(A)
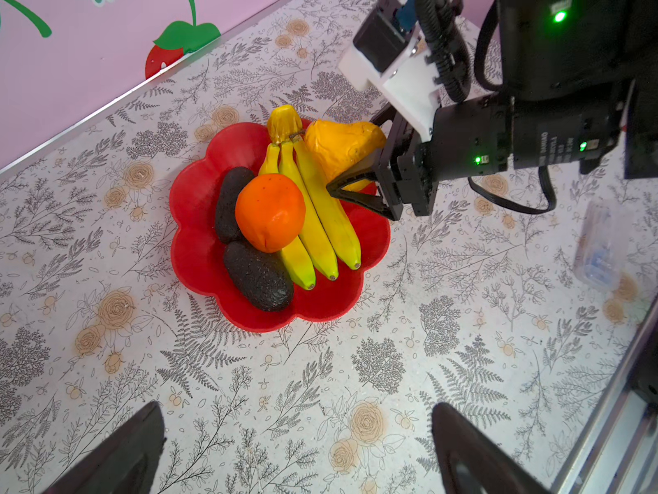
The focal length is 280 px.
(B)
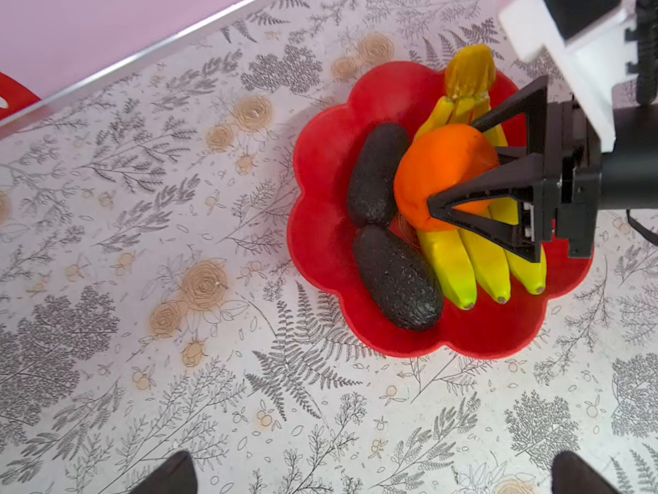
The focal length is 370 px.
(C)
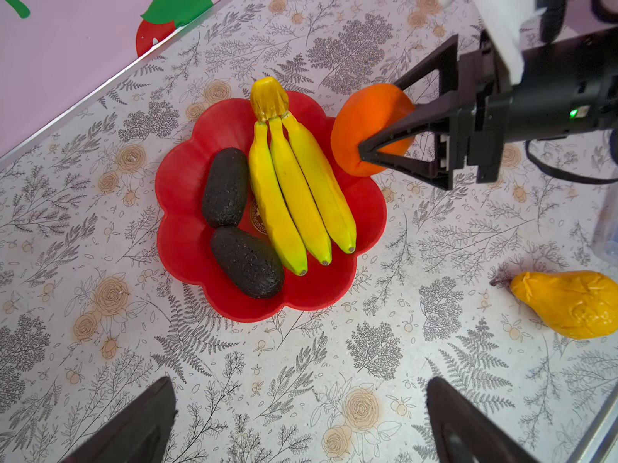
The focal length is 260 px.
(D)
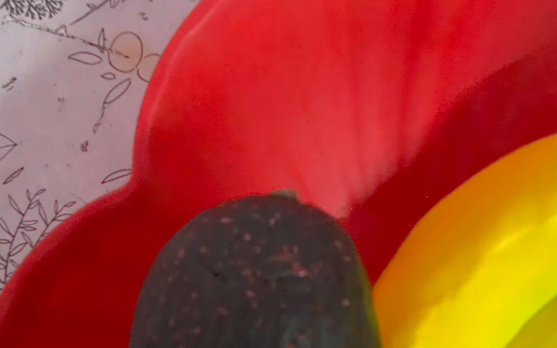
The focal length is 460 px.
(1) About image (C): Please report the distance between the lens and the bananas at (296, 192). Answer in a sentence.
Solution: It's about 29.2 centimeters away.
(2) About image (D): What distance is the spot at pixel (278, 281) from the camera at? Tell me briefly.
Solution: Around 7.4 centimeters.
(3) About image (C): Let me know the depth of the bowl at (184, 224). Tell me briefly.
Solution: About 29.4 centimeters from the camera.
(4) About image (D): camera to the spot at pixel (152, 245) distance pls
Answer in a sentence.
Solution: The camera is 11.1 centimeters from the spot at pixel (152, 245).
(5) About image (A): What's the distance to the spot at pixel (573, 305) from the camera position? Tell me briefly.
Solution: Maybe 38.5 centimeters.
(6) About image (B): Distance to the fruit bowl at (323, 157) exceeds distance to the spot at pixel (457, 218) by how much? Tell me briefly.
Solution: Around 7.9 centimeters, I think.
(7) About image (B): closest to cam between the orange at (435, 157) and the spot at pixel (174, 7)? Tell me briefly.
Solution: the orange at (435, 157)
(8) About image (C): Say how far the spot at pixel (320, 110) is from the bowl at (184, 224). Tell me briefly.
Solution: roughly 20.1 centimeters
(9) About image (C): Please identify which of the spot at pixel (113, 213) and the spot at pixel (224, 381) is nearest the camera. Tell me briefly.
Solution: The spot at pixel (224, 381).
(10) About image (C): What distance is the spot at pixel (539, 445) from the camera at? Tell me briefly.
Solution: 26.7 centimeters, roughly.
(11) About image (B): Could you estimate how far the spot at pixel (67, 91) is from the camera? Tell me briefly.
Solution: Roughly 40.8 centimeters from the viewpoint.
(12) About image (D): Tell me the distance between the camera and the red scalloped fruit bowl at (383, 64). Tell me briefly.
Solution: About 12.7 centimeters.
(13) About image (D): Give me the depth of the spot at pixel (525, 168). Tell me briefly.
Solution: 11.4 centimeters.
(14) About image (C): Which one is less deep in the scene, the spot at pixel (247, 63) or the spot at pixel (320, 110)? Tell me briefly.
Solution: Looks like the spot at pixel (320, 110).
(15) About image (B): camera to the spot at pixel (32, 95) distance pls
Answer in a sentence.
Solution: That's 39.6 centimeters.
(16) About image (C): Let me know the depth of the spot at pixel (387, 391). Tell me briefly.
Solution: About 27.9 centimeters from the camera.
